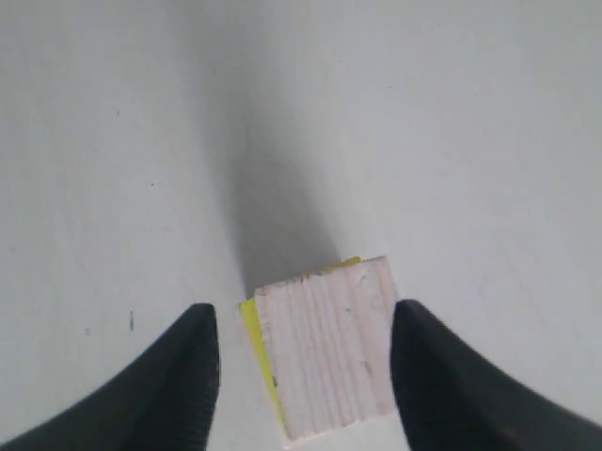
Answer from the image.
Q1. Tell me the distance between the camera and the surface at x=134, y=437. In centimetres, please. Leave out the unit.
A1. 6

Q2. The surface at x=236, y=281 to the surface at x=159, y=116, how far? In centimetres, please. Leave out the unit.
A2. 15

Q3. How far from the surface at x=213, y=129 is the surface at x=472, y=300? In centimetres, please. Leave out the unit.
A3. 24

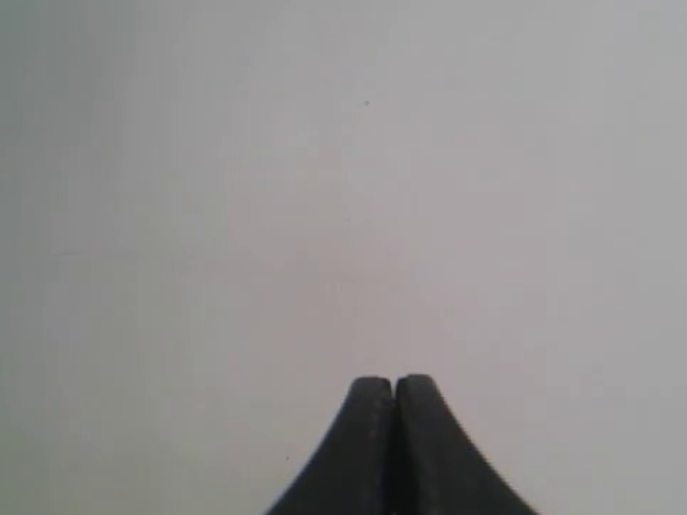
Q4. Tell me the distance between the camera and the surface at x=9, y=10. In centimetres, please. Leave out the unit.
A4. 71

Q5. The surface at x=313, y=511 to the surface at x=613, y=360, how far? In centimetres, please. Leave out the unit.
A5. 61

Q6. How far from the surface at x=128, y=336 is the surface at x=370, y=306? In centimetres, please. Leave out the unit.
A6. 26

